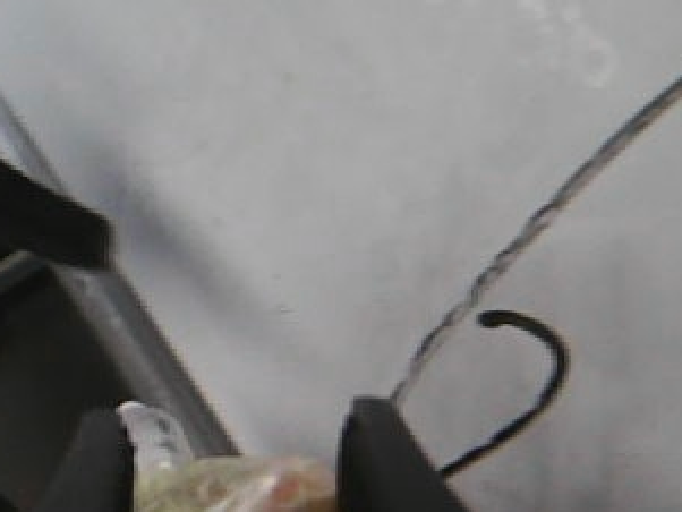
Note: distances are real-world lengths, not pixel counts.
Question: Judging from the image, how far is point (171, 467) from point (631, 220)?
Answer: approximately 0.125 metres

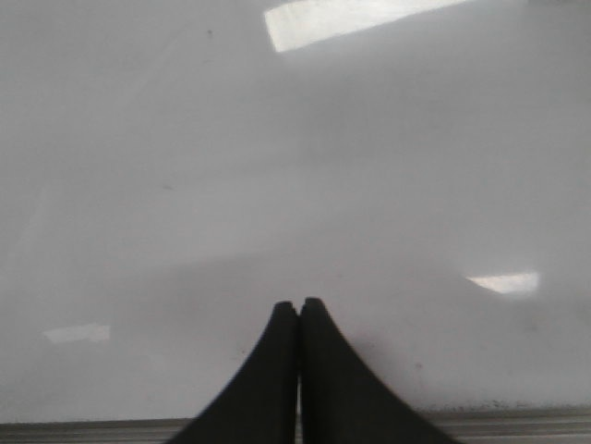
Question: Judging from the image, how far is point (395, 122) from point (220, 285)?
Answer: approximately 0.103 metres

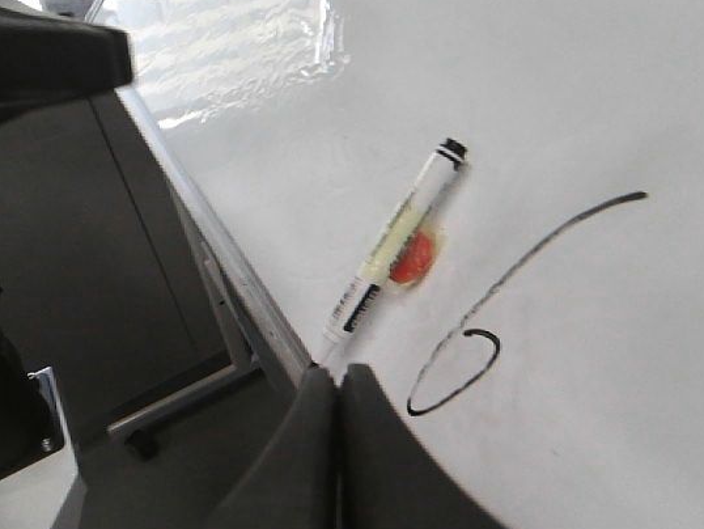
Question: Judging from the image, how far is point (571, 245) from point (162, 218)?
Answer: approximately 0.945 metres

